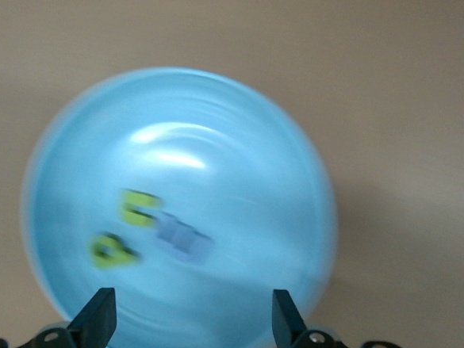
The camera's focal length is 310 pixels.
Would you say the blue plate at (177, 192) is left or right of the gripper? I'd say left.
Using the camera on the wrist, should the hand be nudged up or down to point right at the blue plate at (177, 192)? Nudge it up.
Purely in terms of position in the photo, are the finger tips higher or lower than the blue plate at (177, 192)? In the photo, the finger tips appear lower than the blue plate at (177, 192).
